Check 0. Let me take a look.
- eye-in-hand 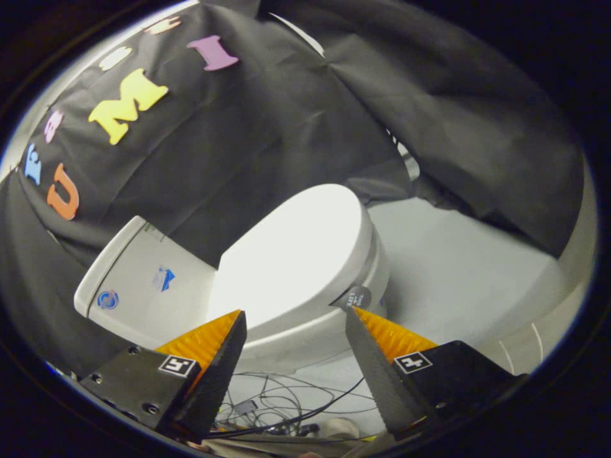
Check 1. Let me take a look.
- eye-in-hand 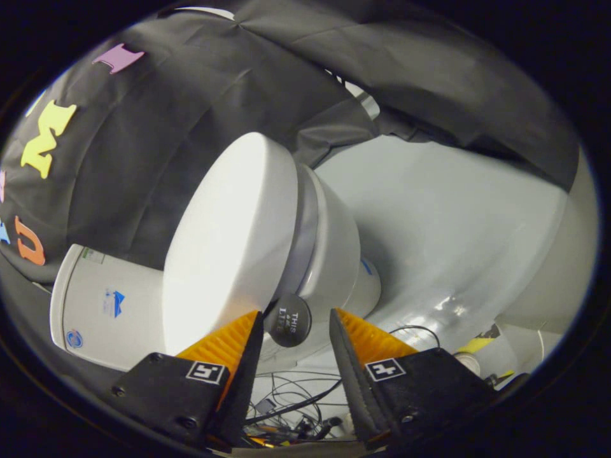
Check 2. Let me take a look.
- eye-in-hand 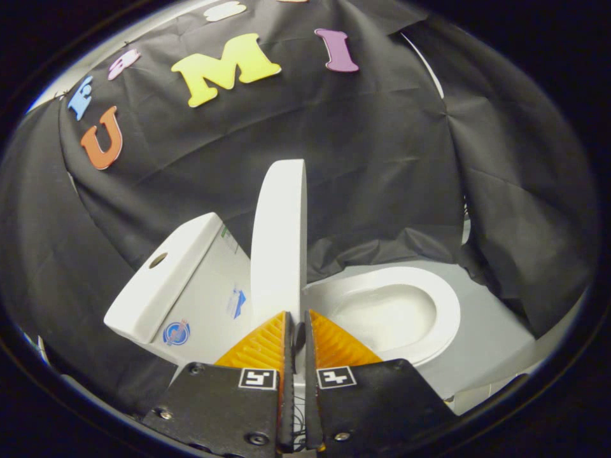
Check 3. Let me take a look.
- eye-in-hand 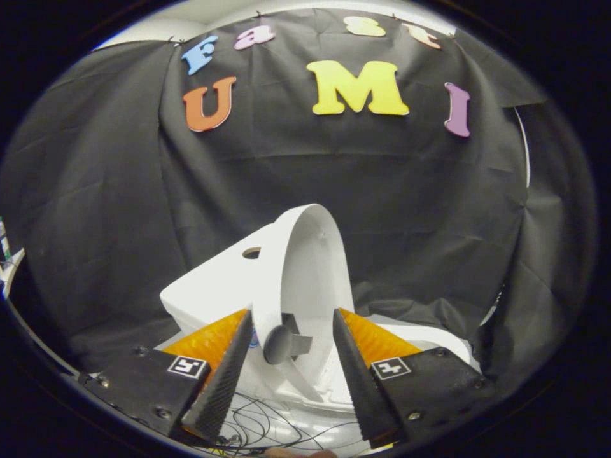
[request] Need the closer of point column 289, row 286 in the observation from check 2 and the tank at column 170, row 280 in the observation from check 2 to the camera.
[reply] point column 289, row 286 in the observation from check 2
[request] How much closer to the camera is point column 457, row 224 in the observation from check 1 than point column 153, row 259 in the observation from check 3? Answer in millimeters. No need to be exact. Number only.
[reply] 465
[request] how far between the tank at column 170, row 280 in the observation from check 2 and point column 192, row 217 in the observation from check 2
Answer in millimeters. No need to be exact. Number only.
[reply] 743
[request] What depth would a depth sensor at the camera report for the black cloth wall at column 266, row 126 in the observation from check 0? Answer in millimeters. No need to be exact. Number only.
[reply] 834
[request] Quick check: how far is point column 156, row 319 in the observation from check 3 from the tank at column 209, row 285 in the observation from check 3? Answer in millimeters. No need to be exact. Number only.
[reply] 1144
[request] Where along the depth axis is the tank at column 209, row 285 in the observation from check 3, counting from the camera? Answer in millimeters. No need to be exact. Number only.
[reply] 216
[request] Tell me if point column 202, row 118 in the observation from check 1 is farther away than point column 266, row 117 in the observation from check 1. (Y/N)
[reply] N
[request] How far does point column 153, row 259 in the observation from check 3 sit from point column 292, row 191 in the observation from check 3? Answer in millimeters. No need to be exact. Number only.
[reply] 854
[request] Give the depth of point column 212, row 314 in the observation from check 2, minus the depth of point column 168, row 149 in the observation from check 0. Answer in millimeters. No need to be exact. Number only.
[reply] -410
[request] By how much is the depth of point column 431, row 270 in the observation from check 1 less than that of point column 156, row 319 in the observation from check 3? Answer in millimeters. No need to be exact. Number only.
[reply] 454
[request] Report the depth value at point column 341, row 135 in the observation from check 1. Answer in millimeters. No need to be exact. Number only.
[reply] 827
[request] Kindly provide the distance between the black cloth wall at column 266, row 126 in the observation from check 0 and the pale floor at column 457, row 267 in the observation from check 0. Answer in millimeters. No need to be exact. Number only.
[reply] 1019
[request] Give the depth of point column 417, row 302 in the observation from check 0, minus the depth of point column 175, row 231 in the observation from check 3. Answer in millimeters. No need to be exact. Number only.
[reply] -474
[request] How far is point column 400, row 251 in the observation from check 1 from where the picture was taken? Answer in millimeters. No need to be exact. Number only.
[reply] 486
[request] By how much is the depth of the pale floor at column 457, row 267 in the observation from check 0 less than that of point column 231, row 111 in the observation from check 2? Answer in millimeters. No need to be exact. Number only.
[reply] 105
